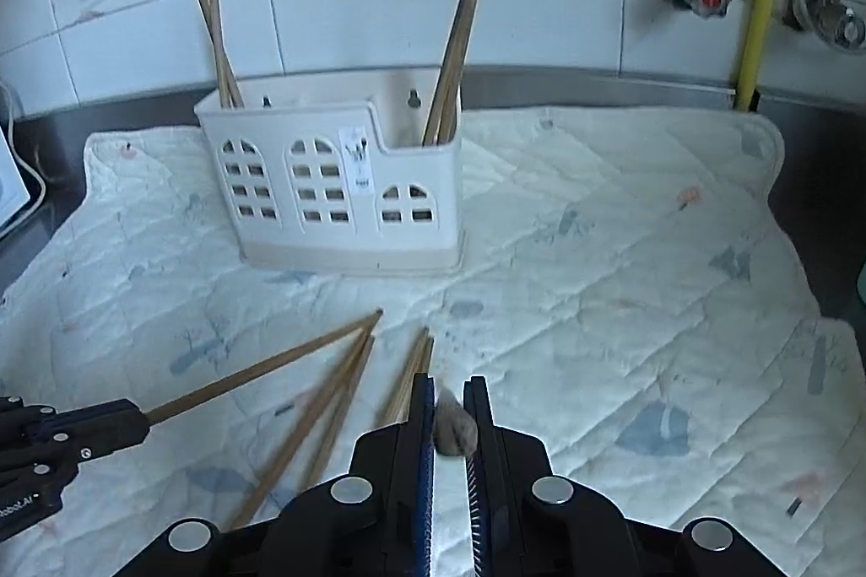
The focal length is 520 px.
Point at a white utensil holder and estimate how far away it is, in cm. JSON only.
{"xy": [327, 176], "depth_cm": 35.6}
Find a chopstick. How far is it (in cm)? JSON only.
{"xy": [441, 126], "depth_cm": 32.7}
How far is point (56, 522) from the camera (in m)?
0.229
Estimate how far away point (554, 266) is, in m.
0.397
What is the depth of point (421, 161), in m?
0.344
